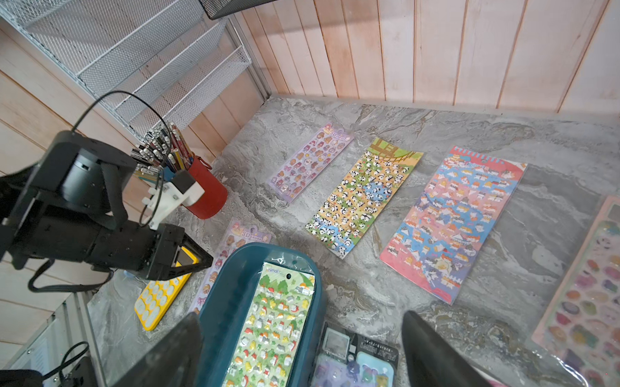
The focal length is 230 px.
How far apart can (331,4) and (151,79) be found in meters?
0.408

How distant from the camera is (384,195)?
397 mm

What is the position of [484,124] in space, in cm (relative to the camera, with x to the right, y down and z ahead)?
(29.7, -10.9, 40.5)

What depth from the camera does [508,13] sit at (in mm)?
350

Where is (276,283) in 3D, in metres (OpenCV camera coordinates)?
(-0.055, 0.135, 0.374)

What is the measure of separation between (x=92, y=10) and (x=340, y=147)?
547mm

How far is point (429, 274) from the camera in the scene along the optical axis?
30.8cm

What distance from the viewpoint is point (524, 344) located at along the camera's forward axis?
9.59 inches

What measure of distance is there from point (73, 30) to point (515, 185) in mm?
790

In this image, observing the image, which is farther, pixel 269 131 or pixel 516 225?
pixel 269 131

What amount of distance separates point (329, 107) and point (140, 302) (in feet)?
1.930

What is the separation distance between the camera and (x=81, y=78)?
17.25 inches

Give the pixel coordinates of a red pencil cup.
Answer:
(208, 196)

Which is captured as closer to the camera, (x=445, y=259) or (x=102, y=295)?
(x=445, y=259)

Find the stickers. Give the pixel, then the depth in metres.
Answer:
(271, 322), 0.348 metres

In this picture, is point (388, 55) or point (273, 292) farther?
point (388, 55)

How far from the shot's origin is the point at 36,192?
0.688ft

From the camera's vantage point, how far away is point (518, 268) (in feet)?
0.916

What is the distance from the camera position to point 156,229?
11.68 inches
